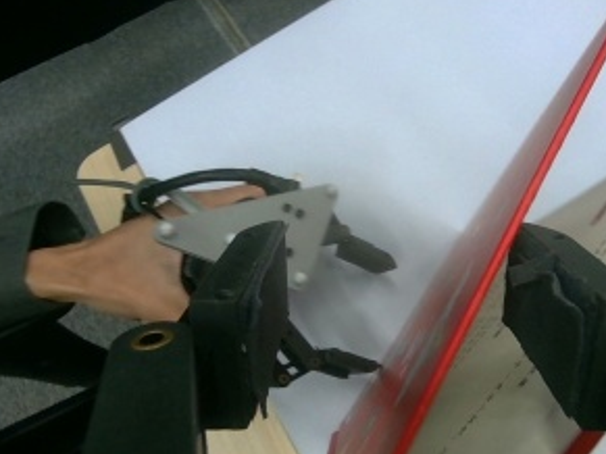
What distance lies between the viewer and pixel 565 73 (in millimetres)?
359

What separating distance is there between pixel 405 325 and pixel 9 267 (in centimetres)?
25.4

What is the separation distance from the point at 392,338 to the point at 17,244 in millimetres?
250

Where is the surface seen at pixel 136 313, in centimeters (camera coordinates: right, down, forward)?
(-9.1, 4.8, 26.3)

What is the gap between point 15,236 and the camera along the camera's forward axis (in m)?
0.303

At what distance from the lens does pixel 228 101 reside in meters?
0.431

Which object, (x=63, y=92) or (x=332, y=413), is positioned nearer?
(x=332, y=413)

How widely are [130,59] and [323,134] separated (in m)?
1.274

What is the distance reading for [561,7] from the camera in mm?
383

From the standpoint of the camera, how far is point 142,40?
1.473 metres

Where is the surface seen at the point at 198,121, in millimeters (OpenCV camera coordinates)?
(-94, -97, 430)

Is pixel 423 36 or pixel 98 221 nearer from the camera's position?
pixel 423 36

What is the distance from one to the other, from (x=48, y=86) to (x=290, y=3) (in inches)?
31.27

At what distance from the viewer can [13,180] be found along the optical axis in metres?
1.407

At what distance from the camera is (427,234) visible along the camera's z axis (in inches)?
13.41

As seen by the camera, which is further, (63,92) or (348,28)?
(63,92)

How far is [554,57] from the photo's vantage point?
0.367 meters

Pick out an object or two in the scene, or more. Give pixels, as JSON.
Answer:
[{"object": "red cover", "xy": [496, 244]}]
